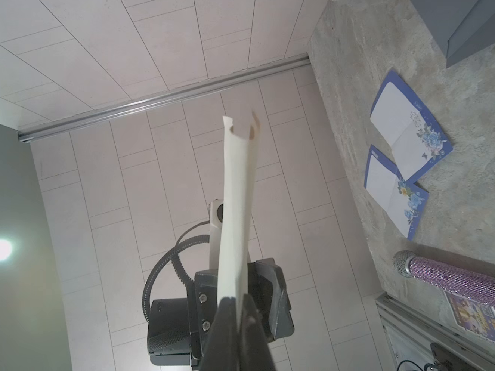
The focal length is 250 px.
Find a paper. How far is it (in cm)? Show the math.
Location: (401, 118)
Edge pixels: (380, 87), (431, 167)
Apparent size = sqrt((431 - 380)**2 + (167 - 87)**2) = 95 px
Physical size ~ 17.0 cm
Depth = focal length * physical size / apparent size = 250 * 17.0 / 95 = 44.7 cm
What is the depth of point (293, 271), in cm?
76.0
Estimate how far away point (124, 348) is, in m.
0.730
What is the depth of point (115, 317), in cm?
74.0
